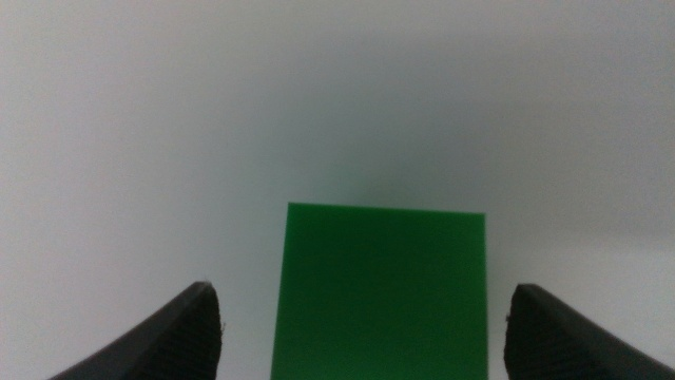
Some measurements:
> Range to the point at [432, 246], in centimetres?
approx. 12.4 centimetres
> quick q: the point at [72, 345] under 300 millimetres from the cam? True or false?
true
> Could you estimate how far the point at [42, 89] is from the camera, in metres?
approx. 0.185 metres
